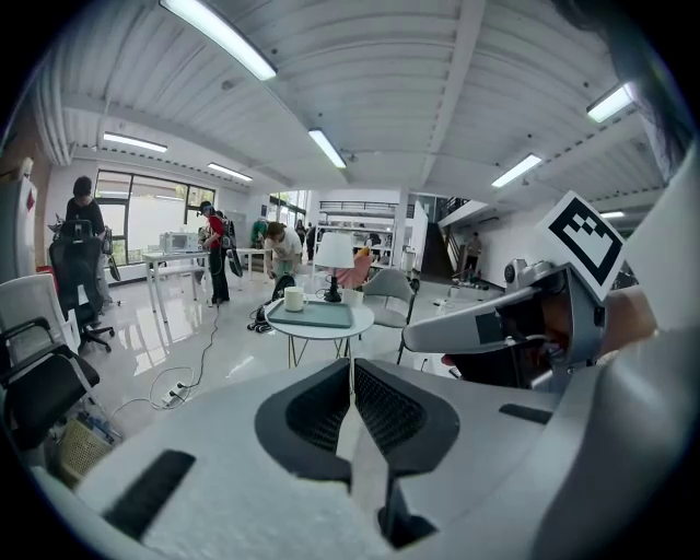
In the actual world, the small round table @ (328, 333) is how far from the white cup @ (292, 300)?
0.23 m.
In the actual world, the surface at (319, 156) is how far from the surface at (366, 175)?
1.35 m.
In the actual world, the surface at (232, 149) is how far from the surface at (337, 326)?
4.15 m.
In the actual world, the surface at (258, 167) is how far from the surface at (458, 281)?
6.13 m.
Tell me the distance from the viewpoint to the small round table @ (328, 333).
0.55 m.
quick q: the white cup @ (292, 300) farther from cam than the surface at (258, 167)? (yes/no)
No.
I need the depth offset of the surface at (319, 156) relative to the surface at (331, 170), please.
-0.57 m.
